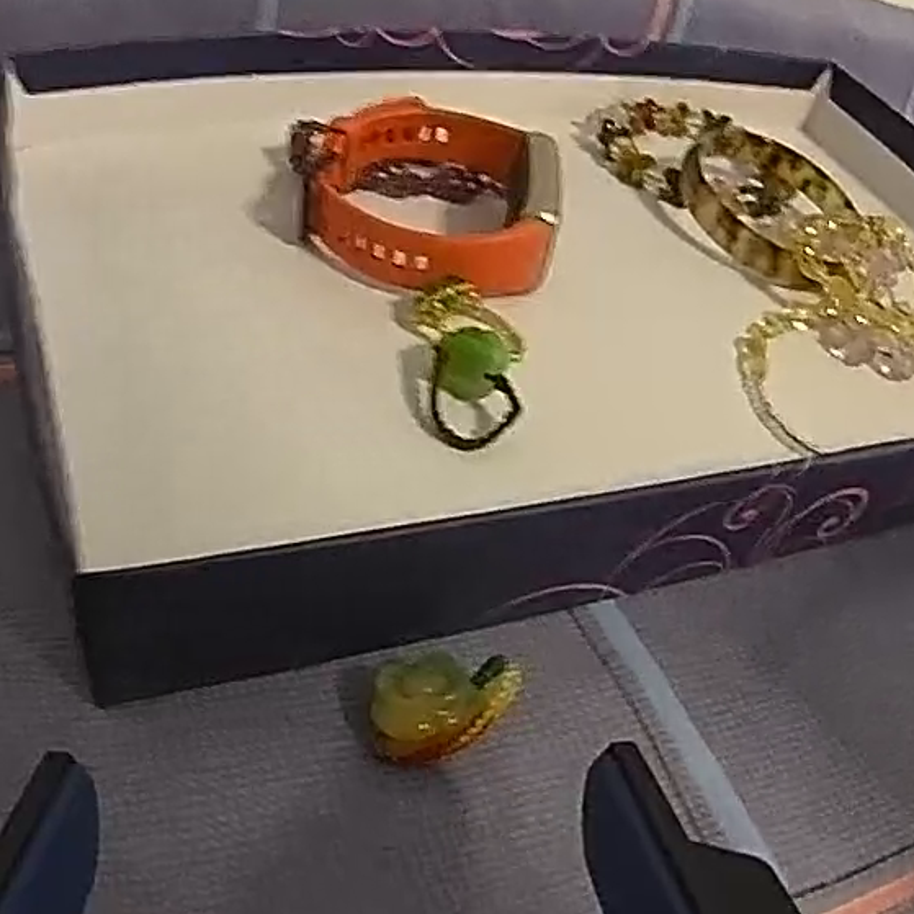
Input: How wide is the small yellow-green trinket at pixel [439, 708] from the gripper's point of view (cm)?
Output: 2.4cm
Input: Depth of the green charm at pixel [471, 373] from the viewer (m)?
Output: 0.202m
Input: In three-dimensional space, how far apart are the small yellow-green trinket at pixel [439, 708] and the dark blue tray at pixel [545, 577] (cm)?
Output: 2.9cm
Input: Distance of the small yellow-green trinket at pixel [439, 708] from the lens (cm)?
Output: 14.8cm
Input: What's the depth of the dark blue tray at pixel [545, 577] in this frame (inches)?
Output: 6.3in
